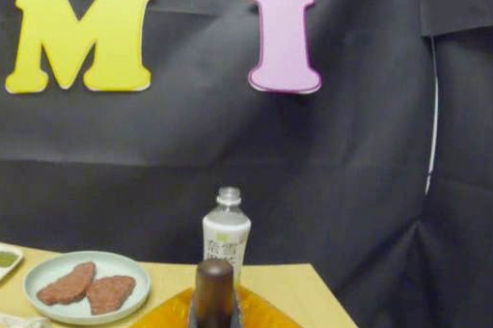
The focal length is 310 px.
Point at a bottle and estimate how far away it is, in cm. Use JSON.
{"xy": [227, 231], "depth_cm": 36.3}
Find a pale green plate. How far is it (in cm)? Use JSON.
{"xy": [43, 275], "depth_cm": 44.2}
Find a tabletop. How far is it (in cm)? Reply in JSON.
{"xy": [308, 291], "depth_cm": 49.2}
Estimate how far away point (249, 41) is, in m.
0.617
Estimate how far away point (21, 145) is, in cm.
60.0
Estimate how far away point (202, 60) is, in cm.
61.7
